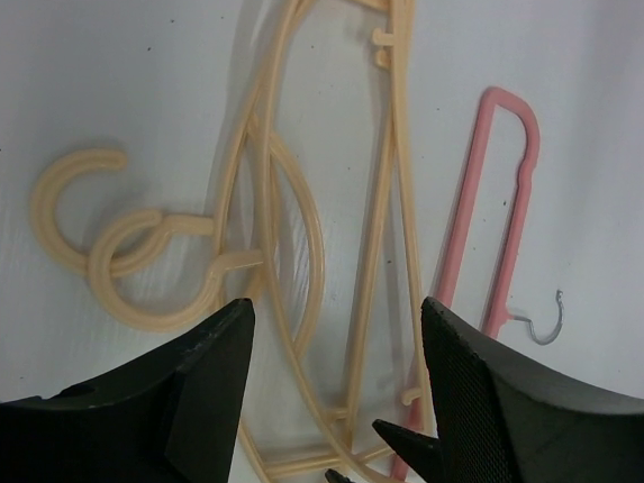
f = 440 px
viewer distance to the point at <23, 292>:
22 centimetres
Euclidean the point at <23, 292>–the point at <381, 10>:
26 centimetres
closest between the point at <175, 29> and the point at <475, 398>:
The point at <475, 398>
